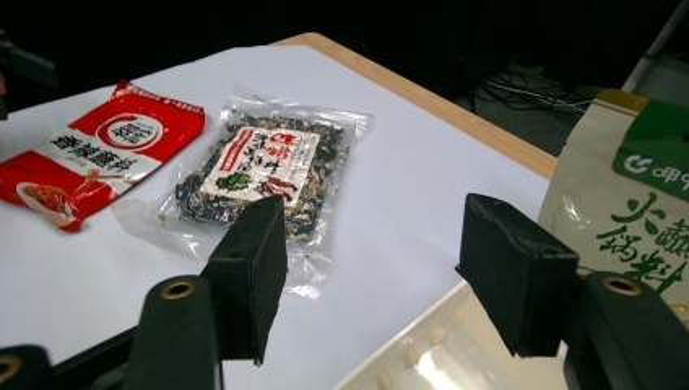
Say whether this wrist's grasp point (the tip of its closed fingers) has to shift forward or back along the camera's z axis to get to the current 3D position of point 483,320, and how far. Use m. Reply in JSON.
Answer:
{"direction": "forward", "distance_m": 0.138}

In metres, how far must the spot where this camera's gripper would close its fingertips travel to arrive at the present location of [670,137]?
0.187

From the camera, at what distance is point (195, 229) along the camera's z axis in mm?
324

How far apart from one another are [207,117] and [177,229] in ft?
0.663

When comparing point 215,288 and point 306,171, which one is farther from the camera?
point 306,171

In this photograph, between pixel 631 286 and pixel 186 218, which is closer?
pixel 631 286

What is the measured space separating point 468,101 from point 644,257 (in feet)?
5.467

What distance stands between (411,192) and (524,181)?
0.132 meters

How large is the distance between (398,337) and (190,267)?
19.6 centimetres

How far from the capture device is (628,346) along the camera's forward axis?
5.1cm

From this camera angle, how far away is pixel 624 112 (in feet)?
0.666

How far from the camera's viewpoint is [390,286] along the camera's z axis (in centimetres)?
30.2

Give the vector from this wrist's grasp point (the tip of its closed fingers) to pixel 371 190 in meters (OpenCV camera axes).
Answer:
(0.020, -0.011, 0.268)

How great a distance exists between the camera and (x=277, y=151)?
39.7cm

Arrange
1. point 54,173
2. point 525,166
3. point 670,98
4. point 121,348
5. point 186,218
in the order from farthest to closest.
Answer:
point 670,98, point 525,166, point 54,173, point 186,218, point 121,348

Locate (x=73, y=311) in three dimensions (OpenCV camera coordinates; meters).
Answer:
(-0.217, 0.094, 0.282)

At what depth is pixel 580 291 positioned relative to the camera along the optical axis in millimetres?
66

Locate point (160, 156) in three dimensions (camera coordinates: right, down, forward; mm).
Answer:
(-213, -44, 406)

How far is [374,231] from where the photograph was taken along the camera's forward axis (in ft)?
1.124

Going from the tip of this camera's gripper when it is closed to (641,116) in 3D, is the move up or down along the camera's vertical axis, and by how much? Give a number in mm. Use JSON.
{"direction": "up", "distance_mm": 51}

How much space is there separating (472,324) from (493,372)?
35 millimetres

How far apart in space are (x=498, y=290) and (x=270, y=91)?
48.9 cm

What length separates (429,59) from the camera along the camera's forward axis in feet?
5.421

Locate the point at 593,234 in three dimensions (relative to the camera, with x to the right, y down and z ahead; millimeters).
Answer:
(167, 27, 234)

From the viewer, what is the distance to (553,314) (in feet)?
0.231

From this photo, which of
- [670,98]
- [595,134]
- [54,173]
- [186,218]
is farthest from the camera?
[670,98]

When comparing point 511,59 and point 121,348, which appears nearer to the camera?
point 121,348
